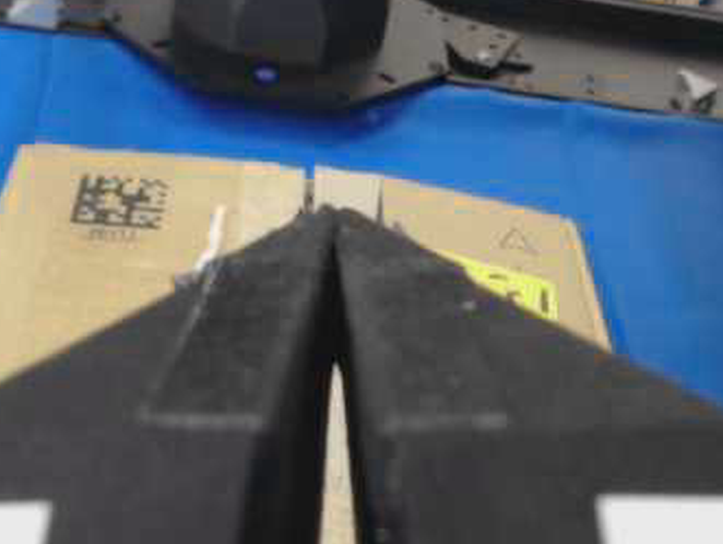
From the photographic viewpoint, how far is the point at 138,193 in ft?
1.585

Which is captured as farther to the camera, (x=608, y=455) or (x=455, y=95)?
(x=455, y=95)

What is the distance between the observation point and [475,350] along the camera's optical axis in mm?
92

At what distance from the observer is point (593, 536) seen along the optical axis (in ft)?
0.228

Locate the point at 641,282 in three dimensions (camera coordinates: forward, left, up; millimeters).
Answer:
(696, -136, -5)

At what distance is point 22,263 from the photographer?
442 mm

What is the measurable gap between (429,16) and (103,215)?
0.450m

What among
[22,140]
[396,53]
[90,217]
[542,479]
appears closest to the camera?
[542,479]

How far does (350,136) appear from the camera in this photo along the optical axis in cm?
76.5

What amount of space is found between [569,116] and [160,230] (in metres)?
0.416

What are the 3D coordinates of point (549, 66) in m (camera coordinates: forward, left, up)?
(0.893, -0.119, 0.130)

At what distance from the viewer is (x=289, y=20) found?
0.764 m

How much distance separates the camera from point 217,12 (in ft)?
2.537

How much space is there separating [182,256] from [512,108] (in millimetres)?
409

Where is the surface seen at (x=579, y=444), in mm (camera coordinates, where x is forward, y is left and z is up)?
(74, -11, -9)

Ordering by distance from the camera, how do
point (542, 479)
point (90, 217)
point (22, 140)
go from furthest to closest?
point (22, 140), point (90, 217), point (542, 479)

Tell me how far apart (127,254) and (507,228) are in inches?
5.53

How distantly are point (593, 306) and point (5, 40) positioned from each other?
431mm

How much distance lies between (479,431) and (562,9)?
0.908 metres

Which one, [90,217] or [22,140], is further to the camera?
[22,140]

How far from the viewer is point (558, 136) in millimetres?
807

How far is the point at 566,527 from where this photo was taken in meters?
0.070
